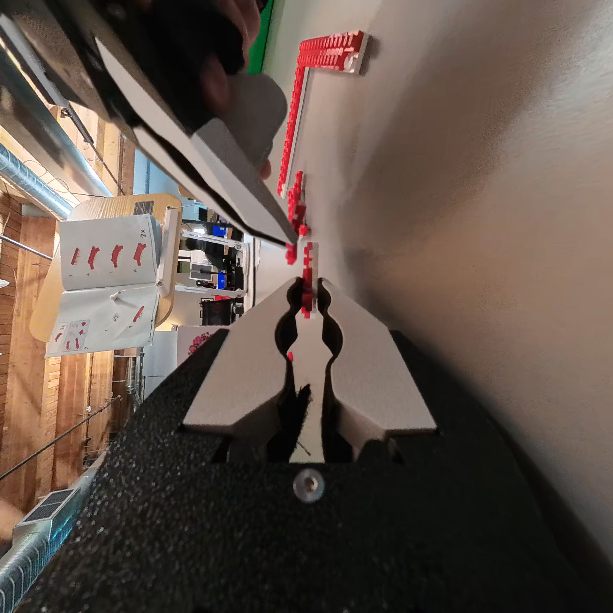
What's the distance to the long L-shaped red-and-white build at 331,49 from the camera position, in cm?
Its depth is about 16.3 centimeters.
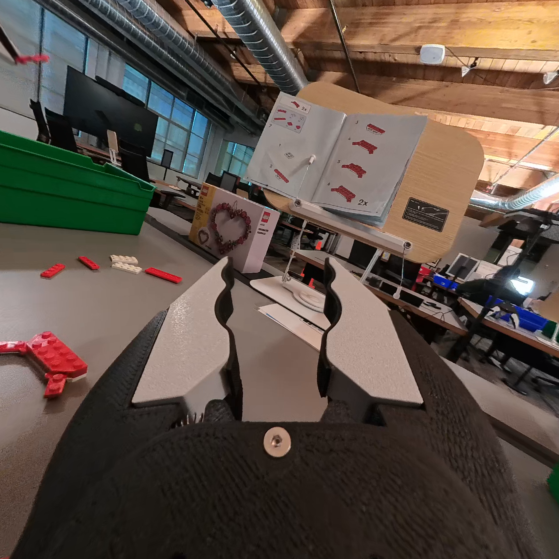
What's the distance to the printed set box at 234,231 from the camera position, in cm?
Its depth is about 48.7 centimeters.
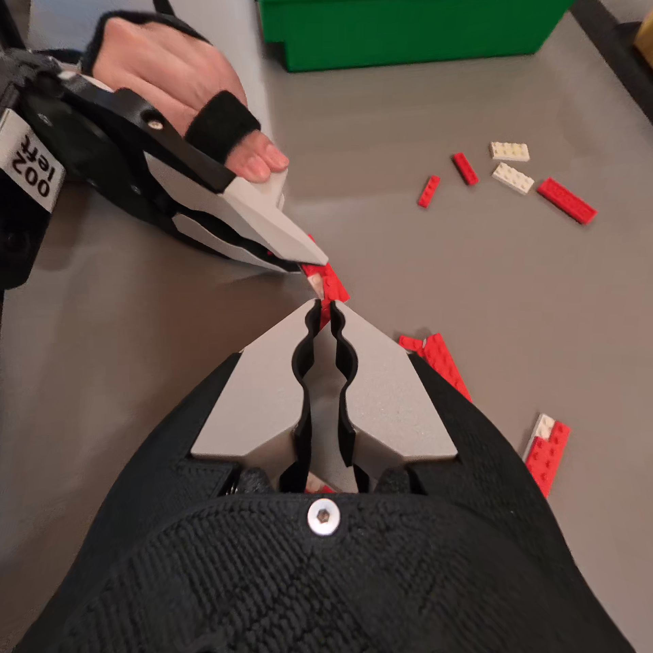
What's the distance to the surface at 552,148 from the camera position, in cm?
Its depth is about 25.2 centimeters.
